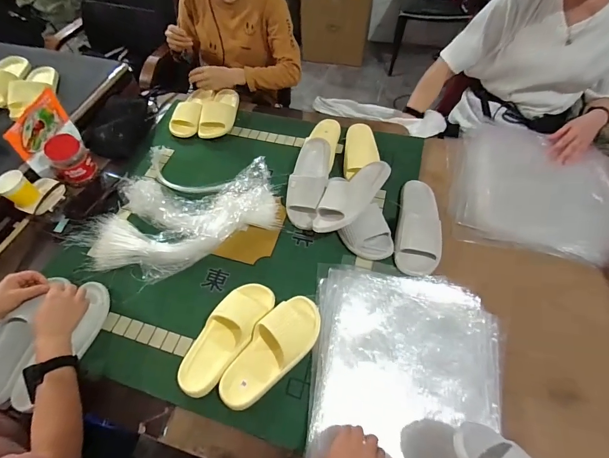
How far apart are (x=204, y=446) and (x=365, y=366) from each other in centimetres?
32.7

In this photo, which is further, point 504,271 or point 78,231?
point 78,231

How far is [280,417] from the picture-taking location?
65.4cm

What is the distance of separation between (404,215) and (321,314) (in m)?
0.30

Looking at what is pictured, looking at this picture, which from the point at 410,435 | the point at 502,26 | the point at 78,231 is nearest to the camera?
the point at 410,435

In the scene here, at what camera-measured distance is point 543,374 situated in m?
0.70

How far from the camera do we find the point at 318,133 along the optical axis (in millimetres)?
1021

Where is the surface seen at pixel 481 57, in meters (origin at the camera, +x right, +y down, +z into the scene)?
(0.534, -0.520, 1.050)

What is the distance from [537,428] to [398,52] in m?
1.93

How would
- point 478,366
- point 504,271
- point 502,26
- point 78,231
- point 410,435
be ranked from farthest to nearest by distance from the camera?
point 502,26 → point 78,231 → point 504,271 → point 478,366 → point 410,435

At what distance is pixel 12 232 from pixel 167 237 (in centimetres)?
43.1

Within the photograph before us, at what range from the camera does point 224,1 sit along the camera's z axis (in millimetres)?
1032

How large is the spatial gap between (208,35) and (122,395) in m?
1.07

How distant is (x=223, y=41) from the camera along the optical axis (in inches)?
43.21

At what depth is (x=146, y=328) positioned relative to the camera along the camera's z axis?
2.440ft

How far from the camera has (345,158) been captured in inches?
37.58

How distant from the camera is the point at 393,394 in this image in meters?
0.66

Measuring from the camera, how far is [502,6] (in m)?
0.95

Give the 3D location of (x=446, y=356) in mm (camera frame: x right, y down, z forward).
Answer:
(273, 246, 688)

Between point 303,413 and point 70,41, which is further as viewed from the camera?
point 70,41

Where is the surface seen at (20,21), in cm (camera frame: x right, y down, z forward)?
(-125.0, -90.7, 142.2)

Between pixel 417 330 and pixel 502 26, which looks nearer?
pixel 417 330

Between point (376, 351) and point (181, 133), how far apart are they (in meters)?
0.83
